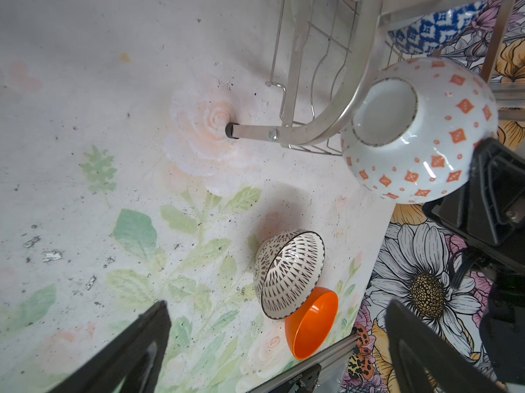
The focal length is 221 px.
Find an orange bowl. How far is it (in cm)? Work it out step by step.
Position in the image: (311, 323)
Endpoints: (288, 345), (338, 298)
Apparent size = sqrt((338 - 288)^2 + (345 - 298)^2) = 69 px
True size ≈ 11.4 cm
Distance from the camera = focal length * true size / apparent size = 221 * 11.4 / 69 = 36.5 cm
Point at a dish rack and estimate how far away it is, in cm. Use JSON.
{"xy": [260, 130], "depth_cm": 18.6}
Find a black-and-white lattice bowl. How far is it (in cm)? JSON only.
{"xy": [289, 271], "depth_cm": 33.5}
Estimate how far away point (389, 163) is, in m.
0.163
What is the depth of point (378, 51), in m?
0.117
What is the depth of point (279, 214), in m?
0.321
